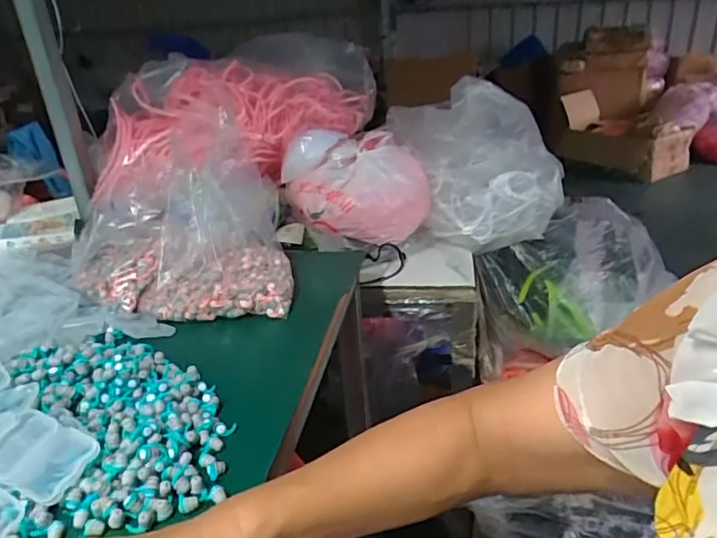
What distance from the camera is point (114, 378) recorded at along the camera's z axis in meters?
0.514

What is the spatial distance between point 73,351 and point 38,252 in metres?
0.392

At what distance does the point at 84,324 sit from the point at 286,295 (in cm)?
24.6

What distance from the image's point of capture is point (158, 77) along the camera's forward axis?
105.1 cm

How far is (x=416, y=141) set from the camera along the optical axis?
1.005m

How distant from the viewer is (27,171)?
2.986 ft

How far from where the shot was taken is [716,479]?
0.230 meters

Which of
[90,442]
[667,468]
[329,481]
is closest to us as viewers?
[667,468]

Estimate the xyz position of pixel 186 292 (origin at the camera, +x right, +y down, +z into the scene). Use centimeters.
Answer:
(-22.4, 3.1, 68.5)

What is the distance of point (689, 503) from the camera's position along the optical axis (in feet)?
0.810

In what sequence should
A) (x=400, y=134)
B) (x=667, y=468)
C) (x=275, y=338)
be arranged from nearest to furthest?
(x=667, y=468) → (x=275, y=338) → (x=400, y=134)

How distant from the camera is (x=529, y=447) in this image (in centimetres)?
34.3

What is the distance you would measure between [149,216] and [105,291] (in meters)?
0.154

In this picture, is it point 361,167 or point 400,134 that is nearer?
point 361,167

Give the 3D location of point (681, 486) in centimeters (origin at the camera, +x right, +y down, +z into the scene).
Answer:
(15.4, 10.4, 25.0)

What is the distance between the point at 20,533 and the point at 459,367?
692mm

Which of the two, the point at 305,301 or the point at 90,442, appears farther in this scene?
the point at 305,301

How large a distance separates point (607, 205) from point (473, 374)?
402 mm

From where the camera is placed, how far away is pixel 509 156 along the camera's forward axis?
1.101 metres

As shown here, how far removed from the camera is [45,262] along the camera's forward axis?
0.828 m

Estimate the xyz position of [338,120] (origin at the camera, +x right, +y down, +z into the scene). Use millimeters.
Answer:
(-40, -298, 1055)

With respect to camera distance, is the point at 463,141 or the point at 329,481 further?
the point at 463,141

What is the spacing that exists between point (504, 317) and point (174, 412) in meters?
0.666
